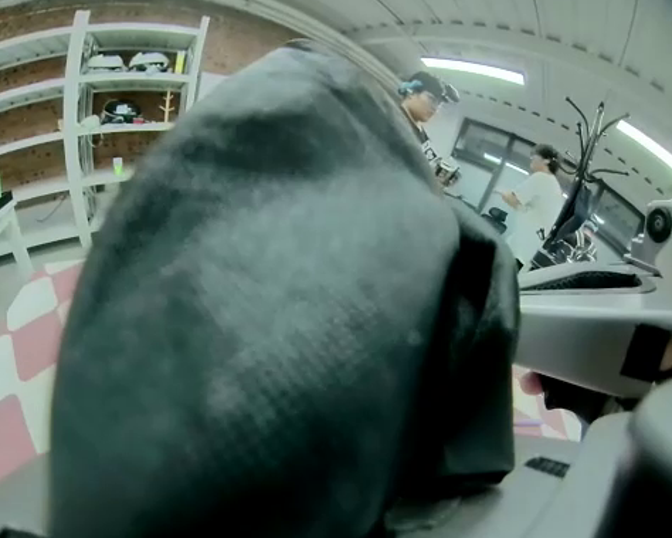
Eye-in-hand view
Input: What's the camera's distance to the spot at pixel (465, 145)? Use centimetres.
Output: Estimated at 364.6 centimetres.
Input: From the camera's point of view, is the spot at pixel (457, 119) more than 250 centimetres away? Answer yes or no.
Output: Yes.
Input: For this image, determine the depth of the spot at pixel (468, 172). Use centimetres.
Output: The camera is 367.6 centimetres from the spot at pixel (468, 172).
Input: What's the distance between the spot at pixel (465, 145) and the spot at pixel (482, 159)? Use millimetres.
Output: Roughly 422 millimetres in a straight line.
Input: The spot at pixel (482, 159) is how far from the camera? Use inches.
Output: It's roughly 138.0 inches from the lens.
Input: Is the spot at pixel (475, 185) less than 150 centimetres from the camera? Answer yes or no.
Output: No.
